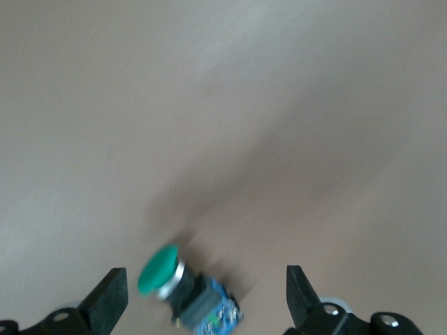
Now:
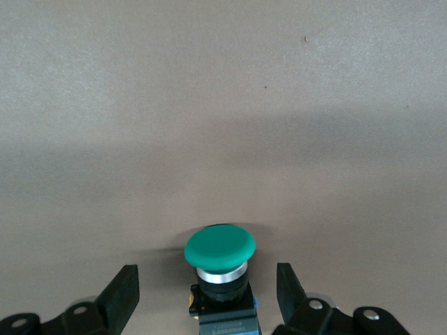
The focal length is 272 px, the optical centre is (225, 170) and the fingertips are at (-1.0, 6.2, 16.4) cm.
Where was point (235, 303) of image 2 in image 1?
[195, 291]
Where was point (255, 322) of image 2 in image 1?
[218, 293]
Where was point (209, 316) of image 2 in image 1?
[185, 312]
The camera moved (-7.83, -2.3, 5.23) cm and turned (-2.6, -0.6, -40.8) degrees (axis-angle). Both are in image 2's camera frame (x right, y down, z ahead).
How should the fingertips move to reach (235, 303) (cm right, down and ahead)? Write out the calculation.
Same point in image 1: (195, 291)
Lens distortion: small
Corrected for the turn = (195, 291) rotated by (2.6, 0.6, 40.8) degrees = (132, 230)
Shift in x = 132 − 235 = -103 px
Pixels from centre = 132 − 225 = -93 px
Depth = (focal length × move right − pixels from centre × move ahead) ÷ shift = (272 × (-7.83) − (-93) × 5.23) ÷ (-103) = (-2129.76 − (-486.39)) ÷ (-103) = -1643.37 ÷ (-103) = 16.0 cm
Right of the camera = (x − centre x) × depth ÷ focal length = (235 − 225) × 16.0 ÷ 272 = 0.6 cm
Down from the camera = (y − centre y) × depth ÷ focal length = (303 − 170) × 16.0 ÷ 272 = 7.8 cm
Offset = (right, down, depth) − fingertips = (0.6, 7.8, 16.0) − (-1.0, 6.2, 16.4) = (1.6, 1.6, -0.4) cm
If I closed now, would that point be between the fingertips? maybe
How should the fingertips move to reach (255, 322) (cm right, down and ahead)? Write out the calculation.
Same point in image 1: (218, 293)
Lens distortion: small
Corrected for the turn = (218, 293) rotated by (2.6, 0.6, 40.8) degrees = (148, 247)
Shift in x = 148 − 255 = -107 px
Pixels from centre = 148 − 225 = -77 px
Depth = (focal length × move right − pixels from centre × move ahead) ÷ shift = (272 × (-7.83) − (-77) × 5.23) ÷ (-107) = (-2129.76 − (-402.71)) ÷ (-107) = -1727.05 ÷ (-107) = 16.1 cm
Right of the camera = (x − centre x) × depth ÷ focal length = (255 − 225) × 16.1 ÷ 272 = 1.8 cm
Down from the camera = (y − centre y) × depth ÷ focal length = (322 − 170) × 16.1 ÷ 272 = 9.0 cm
Offset = (right, down, depth) − fingertips = (1.8, 9.0, 16.1) − (-1.0, 6.2, 16.4) = (2.8, 2.8, -0.3) cm
If I closed now, would that point be between the fingertips? no
